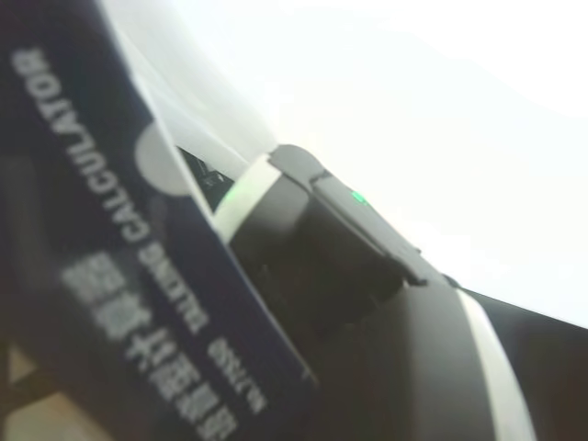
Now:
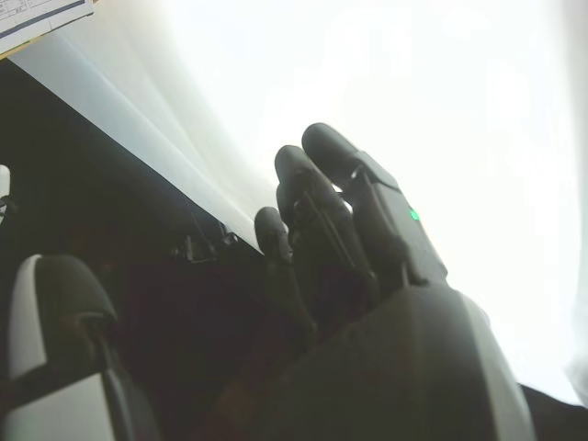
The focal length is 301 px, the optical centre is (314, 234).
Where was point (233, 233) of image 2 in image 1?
[217, 172]
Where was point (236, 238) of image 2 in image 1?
[221, 177]
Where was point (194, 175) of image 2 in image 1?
[150, 94]
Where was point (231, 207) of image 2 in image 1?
[207, 136]
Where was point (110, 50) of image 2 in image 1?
out of view
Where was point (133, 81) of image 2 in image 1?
out of view
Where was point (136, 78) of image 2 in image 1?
out of view
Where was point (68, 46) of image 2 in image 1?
out of view
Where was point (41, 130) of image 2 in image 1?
out of view
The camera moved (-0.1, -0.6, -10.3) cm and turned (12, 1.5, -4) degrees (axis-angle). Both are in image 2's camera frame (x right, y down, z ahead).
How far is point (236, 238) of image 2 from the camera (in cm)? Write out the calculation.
Match in image 1: (221, 177)
Lens distortion: small
With the camera's turn undone = (221, 177) rotated by (-12, -1.5, 4) degrees = (216, 234)
Parallax in x = 216 - 236 = -20 px
Pixels from centre = 216 - 314 = -98 px
Depth = (focal length * move right - pixels from centre * move ahead) / parallax = (301 * (-0.1) - (-98) * (-10.3)) / (-20) = (-30.1 - 1009.4) / (-20) = -1039.5 / (-20) = 52.0 cm
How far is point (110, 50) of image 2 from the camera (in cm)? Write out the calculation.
Match in image 1: out of view, so can't triangulate
Estimated depth ≈ 36.8 cm
